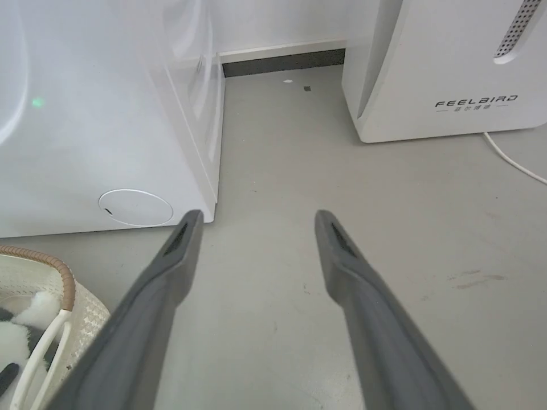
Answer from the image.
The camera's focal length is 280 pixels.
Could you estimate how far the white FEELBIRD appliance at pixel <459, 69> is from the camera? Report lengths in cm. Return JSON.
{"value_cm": 45.5}
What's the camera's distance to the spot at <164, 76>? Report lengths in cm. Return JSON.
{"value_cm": 30.2}
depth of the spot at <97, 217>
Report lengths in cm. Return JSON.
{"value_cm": 45.5}
